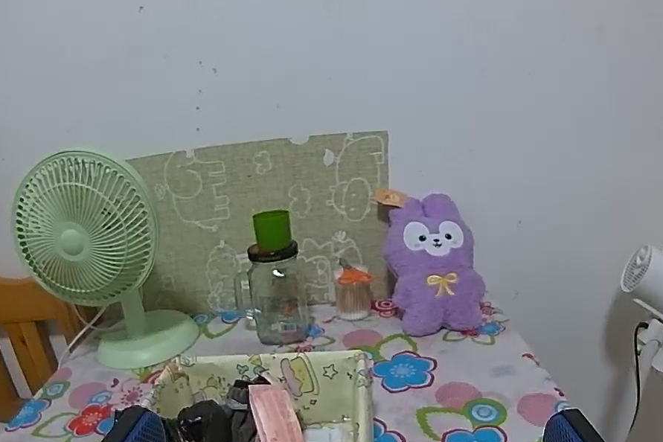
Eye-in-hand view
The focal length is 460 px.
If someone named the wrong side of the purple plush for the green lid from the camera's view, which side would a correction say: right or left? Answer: left
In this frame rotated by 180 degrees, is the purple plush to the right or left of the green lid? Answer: left
